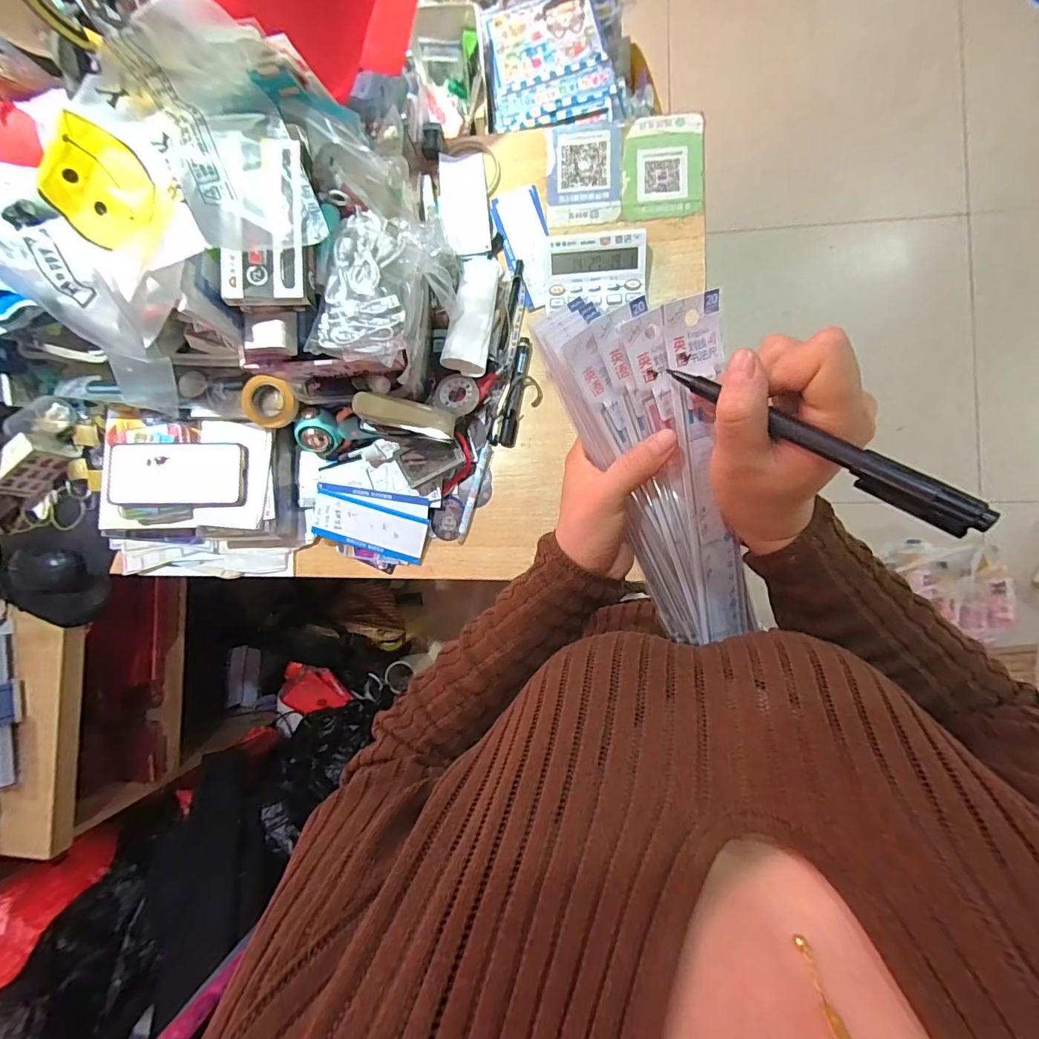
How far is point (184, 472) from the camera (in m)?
0.557
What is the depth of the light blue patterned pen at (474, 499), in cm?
60.0
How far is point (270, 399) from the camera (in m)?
0.547
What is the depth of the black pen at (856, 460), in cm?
20.6
